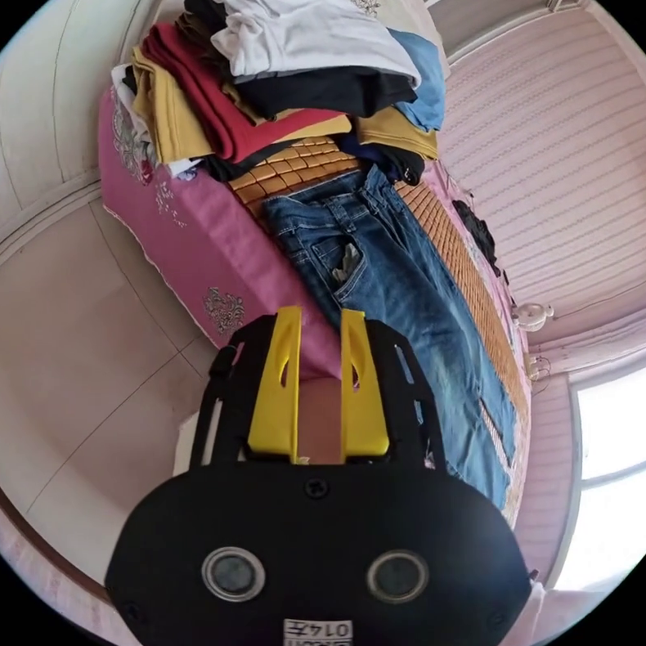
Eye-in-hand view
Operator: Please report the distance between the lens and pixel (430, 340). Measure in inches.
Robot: Somewhere near 16.3 inches.
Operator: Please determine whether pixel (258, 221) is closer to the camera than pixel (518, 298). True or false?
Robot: True.
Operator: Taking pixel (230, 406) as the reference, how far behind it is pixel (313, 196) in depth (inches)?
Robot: 10.5 inches more distance.
